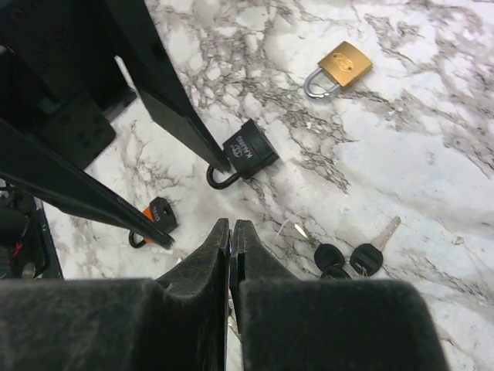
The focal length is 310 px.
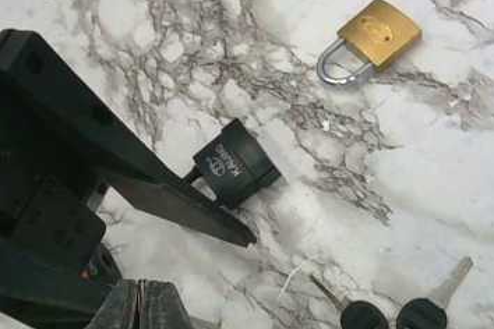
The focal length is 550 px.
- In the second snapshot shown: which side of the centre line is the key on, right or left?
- Right.
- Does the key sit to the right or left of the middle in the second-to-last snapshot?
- Right.
